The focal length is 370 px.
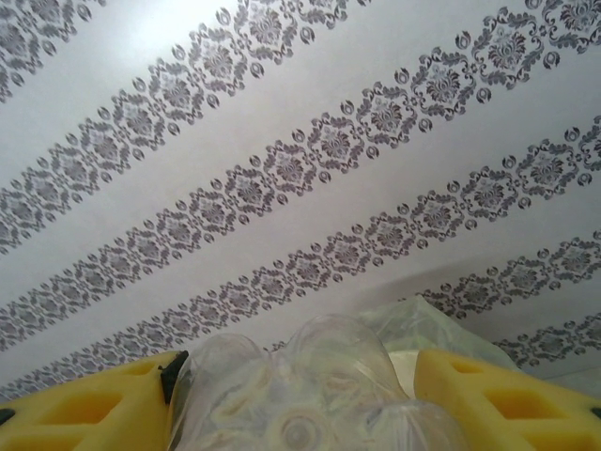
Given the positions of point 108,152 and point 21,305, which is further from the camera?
point 21,305

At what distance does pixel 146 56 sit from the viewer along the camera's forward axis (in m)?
0.378

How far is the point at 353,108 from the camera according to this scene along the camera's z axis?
0.379 m

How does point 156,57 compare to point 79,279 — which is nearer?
point 156,57

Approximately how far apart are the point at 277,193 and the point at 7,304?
20.56 inches

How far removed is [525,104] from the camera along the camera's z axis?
1.166ft

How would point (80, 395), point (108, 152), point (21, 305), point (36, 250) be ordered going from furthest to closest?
1. point (21, 305)
2. point (36, 250)
3. point (108, 152)
4. point (80, 395)

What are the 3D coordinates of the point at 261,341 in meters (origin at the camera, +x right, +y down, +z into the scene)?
(-0.062, 0.177, 0.584)

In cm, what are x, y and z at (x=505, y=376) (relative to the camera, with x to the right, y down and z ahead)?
(4.2, 3.0, 7.5)

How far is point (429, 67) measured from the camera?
350 mm

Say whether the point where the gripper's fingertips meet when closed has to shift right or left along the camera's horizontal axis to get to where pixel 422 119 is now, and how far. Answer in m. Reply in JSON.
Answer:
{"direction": "right", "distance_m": 0.123}

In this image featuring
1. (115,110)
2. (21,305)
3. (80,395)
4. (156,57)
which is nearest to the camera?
(80,395)

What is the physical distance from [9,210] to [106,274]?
0.152 meters

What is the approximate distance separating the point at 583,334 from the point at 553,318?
0.172 ft

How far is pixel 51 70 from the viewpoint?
0.397 meters

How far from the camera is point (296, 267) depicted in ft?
1.633

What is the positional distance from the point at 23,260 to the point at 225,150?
1.262ft

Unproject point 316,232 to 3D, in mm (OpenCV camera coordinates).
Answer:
(20, 4, 465)

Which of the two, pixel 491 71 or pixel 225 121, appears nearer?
pixel 491 71

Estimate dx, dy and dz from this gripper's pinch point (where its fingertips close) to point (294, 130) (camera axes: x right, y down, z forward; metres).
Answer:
(-0.007, -0.142, 0.306)

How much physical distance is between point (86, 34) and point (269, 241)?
0.982 feet

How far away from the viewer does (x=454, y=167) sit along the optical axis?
39.8cm

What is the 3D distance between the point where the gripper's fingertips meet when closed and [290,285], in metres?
0.425

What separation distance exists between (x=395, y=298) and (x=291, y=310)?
0.150m

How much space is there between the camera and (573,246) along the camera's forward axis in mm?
428

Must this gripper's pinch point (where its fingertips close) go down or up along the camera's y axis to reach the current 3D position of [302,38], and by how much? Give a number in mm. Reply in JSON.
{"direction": "up", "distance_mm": 218}

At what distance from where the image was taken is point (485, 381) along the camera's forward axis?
73mm
